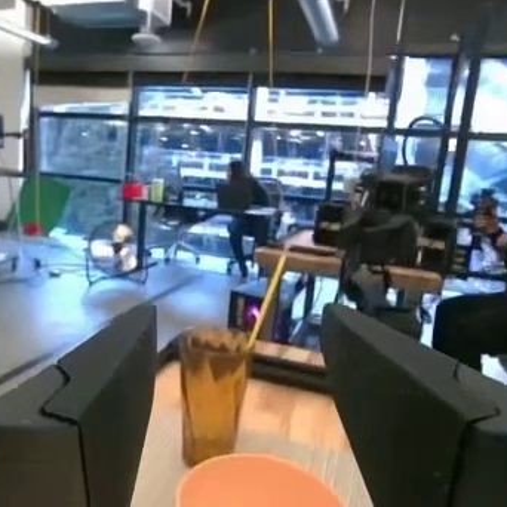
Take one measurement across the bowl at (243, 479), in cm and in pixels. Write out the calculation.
Physical size ≈ 13.1 cm
Edges: (183, 480), (320, 480)
Size in pixels = 320 - 183 = 137 px
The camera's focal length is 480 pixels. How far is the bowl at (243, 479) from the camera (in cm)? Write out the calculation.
Distance from the camera = focal length · physical size / size in pixels = 480 · 13.1 / 137 = 45.9 cm
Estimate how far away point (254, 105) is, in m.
4.749
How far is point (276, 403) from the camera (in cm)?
75.7
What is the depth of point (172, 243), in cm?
507.0
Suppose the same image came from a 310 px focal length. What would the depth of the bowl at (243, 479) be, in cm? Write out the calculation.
Distance from the camera = focal length · physical size / size in pixels = 310 · 13.1 / 137 = 29.6 cm
